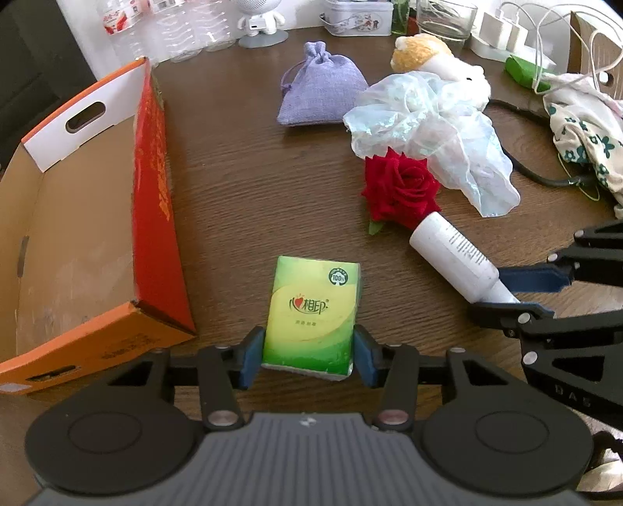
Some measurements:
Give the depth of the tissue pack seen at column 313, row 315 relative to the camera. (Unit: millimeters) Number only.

148

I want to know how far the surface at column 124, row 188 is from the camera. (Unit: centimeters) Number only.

23.4

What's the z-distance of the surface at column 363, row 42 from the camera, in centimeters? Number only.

34.5

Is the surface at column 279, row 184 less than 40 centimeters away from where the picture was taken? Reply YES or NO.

YES.

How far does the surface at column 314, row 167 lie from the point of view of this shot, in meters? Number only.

0.227

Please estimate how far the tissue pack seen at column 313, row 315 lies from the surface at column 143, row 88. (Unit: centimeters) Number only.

25.3

